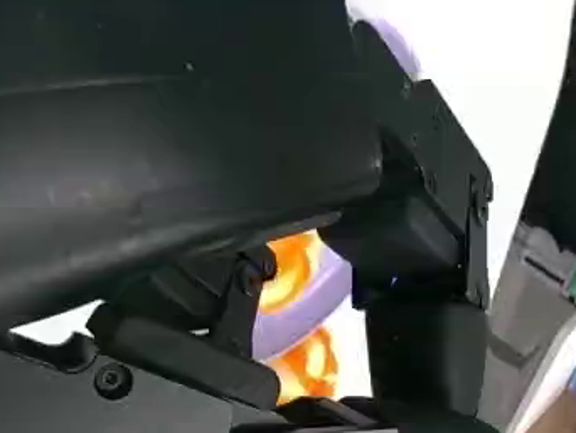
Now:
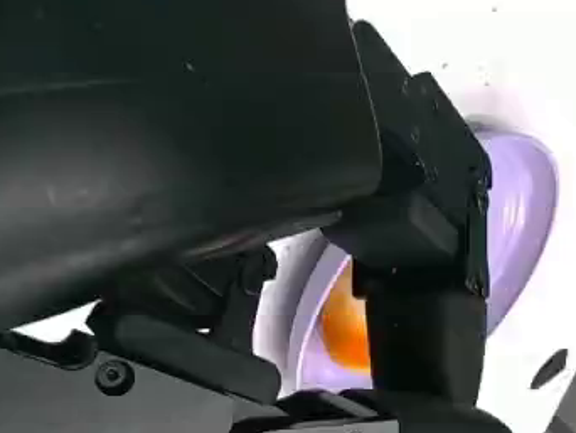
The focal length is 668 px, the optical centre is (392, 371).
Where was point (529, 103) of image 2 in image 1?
out of view
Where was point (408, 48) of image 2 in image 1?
out of view
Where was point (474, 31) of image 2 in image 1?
out of view
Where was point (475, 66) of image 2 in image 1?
out of view
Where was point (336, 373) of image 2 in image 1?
hidden
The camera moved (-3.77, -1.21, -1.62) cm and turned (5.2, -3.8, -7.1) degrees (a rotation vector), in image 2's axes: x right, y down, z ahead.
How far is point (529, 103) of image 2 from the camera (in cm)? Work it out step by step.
In image 1: out of view, so can't triangulate
Depth by eye ≈ 35.9 cm
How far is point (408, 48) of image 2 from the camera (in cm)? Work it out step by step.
In image 1: out of view, so can't triangulate
Depth by eye ≈ 27.1 cm
